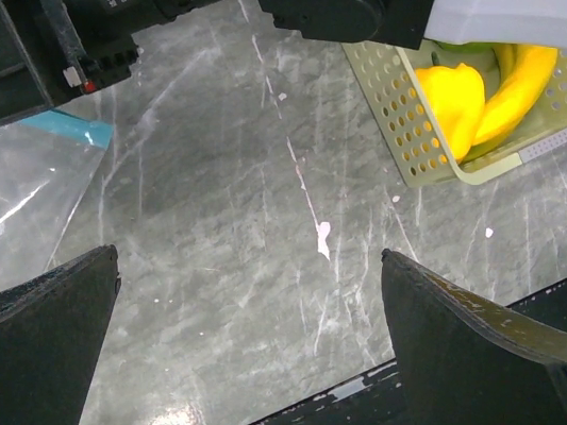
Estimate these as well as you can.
Projected onto the approach axis, the distance from the fingertips to the yellow pepper near (453,85) comes to 24 centimeters.
Aligning the TCP with the yellow pepper near (453,85) requires a shift to the right.
